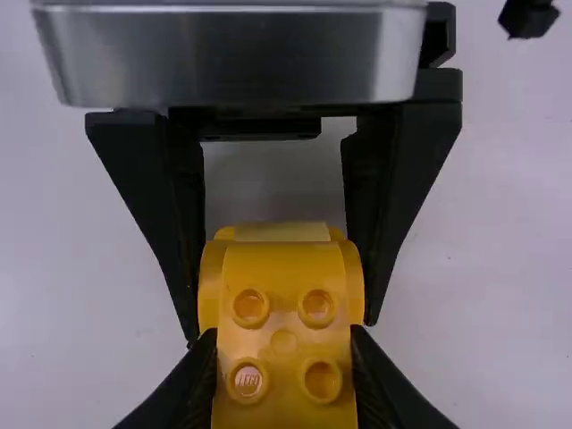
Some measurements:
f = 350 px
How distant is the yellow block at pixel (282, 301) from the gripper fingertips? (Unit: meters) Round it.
The yellow block at pixel (282, 301) is 0.02m away.

